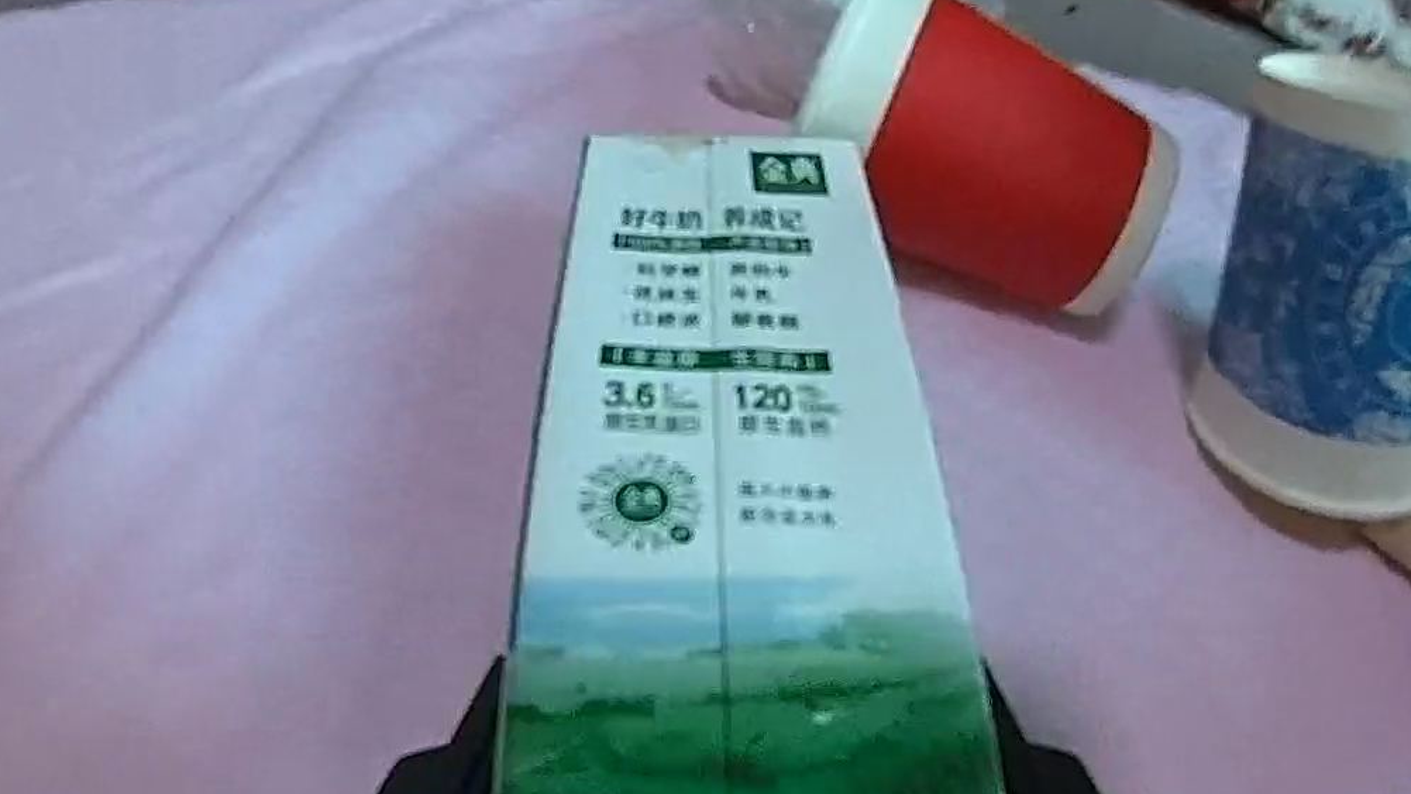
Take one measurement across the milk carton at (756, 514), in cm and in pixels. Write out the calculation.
Actual span: about 5.3 cm
Endpoints: (525, 514), (950, 514)
Apparent span = 950 - 525 = 425 px
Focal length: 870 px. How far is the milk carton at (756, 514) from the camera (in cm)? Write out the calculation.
Distance = focal length * actual span / apparent span = 870 * 5.3 / 425 = 10.8 cm
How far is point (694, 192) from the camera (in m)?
0.15
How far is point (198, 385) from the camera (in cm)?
15.0
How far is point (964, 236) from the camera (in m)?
0.17
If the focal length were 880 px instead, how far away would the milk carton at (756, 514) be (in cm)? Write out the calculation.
Distance = focal length * actual span / apparent span = 880 * 5.3 / 425 = 11.0 cm
